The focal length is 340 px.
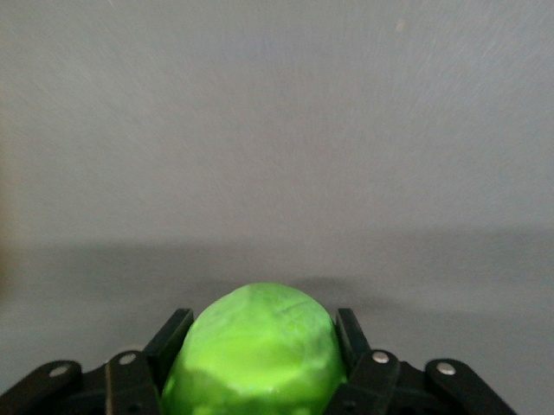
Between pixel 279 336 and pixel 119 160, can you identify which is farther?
pixel 119 160

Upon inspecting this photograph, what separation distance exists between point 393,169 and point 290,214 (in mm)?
63

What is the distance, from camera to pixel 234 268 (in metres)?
0.196

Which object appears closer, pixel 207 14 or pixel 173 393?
pixel 173 393

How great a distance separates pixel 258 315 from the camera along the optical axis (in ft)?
0.450

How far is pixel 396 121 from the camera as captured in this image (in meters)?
0.183

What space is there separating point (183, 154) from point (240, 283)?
8.1cm

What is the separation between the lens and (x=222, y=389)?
0.112 metres

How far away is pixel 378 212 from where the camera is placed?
0.624ft

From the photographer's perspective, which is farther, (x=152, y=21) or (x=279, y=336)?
(x=152, y=21)

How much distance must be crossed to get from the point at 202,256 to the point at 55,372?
0.098 metres

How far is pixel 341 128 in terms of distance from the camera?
0.184m

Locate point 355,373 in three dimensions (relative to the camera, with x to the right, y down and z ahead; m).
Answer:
(0.024, 0.051, 0.103)

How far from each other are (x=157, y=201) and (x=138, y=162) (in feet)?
0.079

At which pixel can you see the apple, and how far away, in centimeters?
(256, 346), 12.2 centimeters

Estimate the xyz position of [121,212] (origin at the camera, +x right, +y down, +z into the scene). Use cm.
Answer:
(-9.1, 0.2, 19.3)

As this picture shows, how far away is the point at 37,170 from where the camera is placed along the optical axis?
190mm

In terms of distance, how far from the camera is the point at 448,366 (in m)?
0.102
